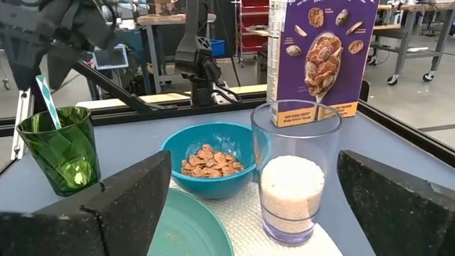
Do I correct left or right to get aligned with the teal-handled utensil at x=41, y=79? Left, no doubt.
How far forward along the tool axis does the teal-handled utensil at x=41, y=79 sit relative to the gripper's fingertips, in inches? About 10.0 inches.
